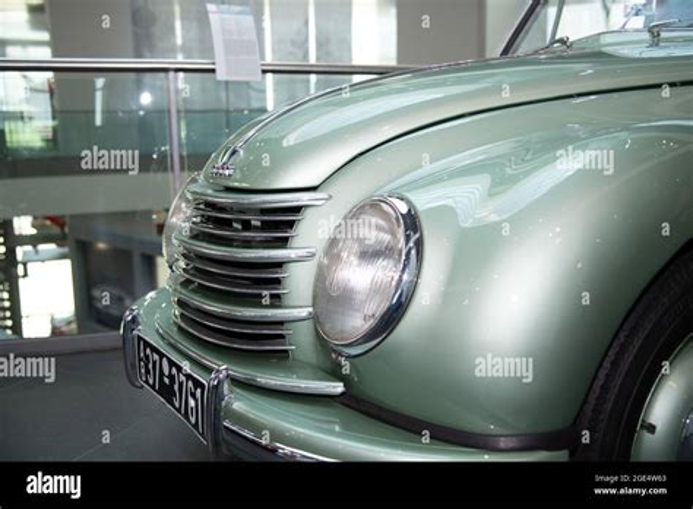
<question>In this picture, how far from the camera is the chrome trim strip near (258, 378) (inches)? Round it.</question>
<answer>~69 inches</answer>
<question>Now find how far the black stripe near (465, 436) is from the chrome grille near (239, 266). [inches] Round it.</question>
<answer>~21 inches</answer>
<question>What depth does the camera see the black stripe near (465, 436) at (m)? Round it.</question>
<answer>~1.61 meters</answer>
